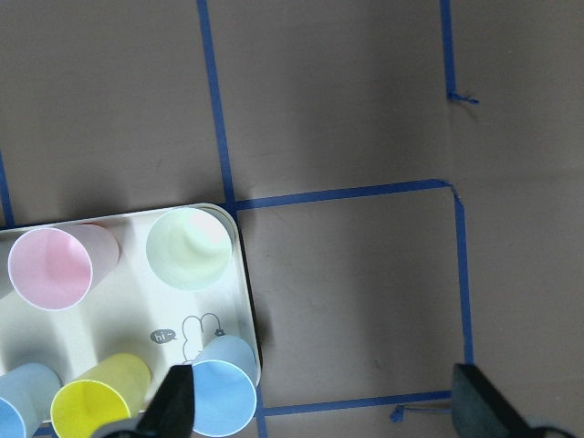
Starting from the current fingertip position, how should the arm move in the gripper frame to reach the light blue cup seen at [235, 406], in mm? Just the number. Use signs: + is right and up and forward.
(-72, -157, 250)
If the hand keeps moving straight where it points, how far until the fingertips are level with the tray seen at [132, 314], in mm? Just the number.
296
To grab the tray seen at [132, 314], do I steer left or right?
left
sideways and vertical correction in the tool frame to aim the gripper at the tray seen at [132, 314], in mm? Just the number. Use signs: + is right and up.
(-190, -77)
